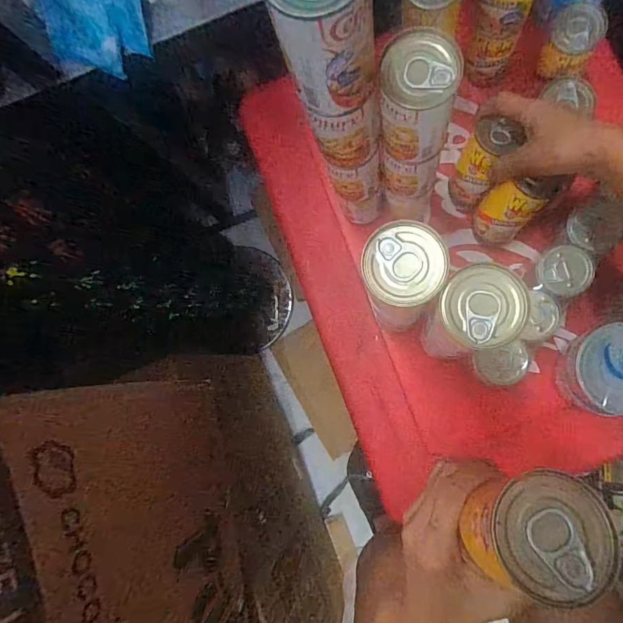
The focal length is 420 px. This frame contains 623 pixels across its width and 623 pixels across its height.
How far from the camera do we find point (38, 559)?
11.11 inches

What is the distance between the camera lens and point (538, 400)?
0.45m

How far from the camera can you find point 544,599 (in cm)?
15.9

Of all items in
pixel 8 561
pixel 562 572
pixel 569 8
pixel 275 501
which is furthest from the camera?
pixel 275 501

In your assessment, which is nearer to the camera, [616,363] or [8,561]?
[8,561]

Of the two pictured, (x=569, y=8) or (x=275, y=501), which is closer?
(x=569, y=8)

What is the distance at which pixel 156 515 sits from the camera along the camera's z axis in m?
0.41

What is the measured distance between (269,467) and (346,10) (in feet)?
2.37

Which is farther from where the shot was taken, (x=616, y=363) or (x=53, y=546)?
(x=616, y=363)

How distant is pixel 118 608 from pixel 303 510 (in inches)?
20.74

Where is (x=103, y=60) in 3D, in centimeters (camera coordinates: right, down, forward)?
(-21.9, -26.8, 48.9)

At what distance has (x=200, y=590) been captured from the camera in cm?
43.0

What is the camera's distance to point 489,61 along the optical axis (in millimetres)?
447

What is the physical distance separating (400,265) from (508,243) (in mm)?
277

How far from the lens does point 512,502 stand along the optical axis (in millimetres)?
176

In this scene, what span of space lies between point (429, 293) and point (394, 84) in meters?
0.14

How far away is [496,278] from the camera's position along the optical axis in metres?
0.24

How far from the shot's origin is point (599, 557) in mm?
163

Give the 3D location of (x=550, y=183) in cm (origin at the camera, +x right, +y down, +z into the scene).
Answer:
(24.0, -12.8, 40.0)

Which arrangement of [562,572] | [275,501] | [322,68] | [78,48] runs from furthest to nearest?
[275,501] > [78,48] > [322,68] > [562,572]

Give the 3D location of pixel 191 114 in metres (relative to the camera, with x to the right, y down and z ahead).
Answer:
(-0.226, -0.384, 0.866)

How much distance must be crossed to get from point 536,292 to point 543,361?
10.4 centimetres

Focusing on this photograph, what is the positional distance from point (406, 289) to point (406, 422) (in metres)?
0.27
